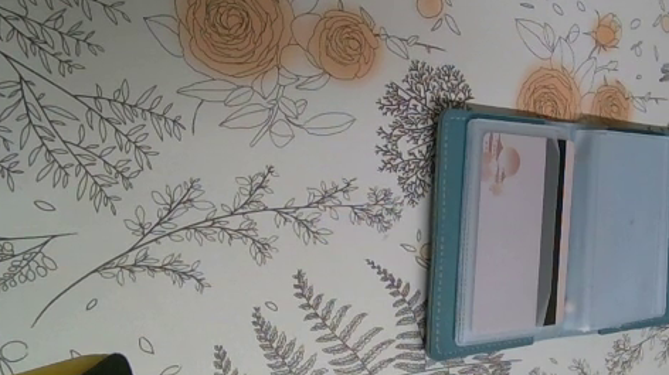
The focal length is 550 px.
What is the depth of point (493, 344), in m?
0.240
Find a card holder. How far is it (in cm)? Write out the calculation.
Pixel: (559, 214)
Edges: (603, 332), (614, 129)
Size in pixels = √((614 - 603)² + (332 - 129)²) = 203 px
Actual size ≈ 9.8 cm
Distance from the camera = focal length × actual size / size in pixels = 550 × 9.8 / 203 = 26.6 cm
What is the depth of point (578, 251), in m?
0.258
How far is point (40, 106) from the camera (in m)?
0.164
